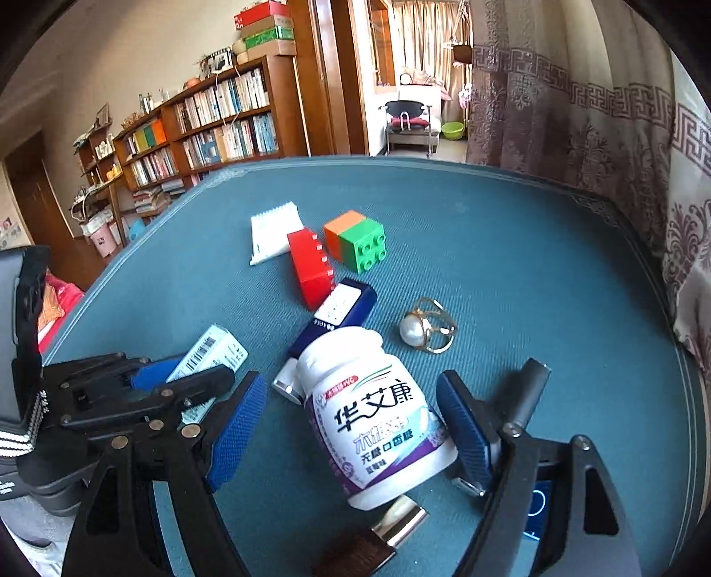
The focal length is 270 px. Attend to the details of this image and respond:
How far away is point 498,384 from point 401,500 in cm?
9.0

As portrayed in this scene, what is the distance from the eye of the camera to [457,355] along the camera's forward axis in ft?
0.532

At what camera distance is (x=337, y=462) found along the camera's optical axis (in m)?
0.095

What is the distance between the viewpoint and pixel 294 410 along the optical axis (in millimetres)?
152

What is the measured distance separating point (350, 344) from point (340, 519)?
9.2 centimetres

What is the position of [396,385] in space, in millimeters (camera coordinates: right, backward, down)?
(18, -105, 33)

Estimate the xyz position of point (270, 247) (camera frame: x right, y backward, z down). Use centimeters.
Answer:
(-7.6, -24.7, -5.3)

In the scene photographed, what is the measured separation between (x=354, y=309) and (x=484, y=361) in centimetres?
9.0

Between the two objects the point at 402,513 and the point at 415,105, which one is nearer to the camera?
the point at 402,513

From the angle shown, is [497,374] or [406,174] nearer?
[497,374]

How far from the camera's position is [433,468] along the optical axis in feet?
0.276

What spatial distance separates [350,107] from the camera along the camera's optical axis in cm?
188.6

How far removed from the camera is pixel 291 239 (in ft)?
0.713

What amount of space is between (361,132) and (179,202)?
218.6 cm

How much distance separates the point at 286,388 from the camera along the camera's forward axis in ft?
0.489

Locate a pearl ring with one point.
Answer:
(427,330)

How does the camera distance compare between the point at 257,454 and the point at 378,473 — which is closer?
the point at 378,473

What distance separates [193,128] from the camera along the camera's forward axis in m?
1.158

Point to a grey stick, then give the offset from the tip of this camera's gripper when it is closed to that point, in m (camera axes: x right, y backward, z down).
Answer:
[531,390], offset (0.098, 0.008, 0.012)
